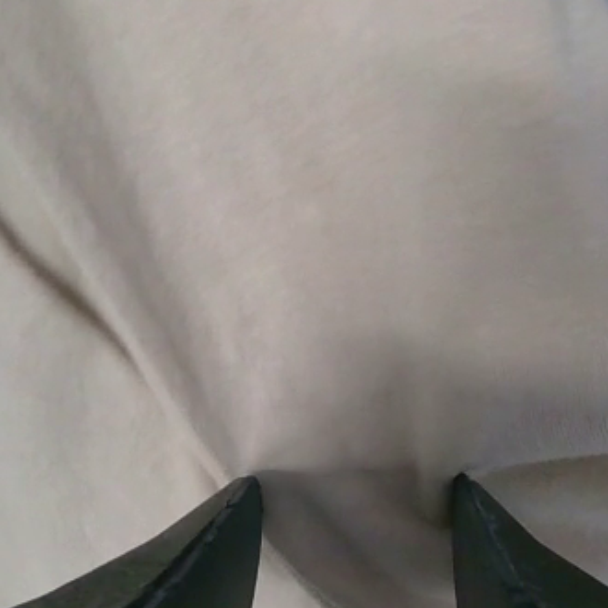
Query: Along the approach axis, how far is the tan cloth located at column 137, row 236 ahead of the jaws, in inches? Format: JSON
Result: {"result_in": 1.6}
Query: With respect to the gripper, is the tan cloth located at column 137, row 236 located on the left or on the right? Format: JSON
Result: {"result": "left"}
